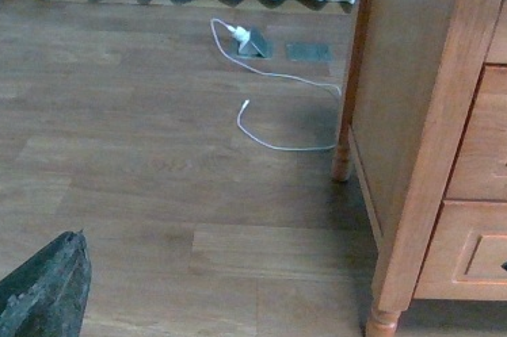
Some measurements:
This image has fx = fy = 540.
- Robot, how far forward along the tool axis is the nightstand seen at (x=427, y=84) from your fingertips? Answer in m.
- approx. 0.362 m
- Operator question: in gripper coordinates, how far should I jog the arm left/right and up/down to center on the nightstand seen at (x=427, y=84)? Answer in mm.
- 148 mm right, 122 mm down
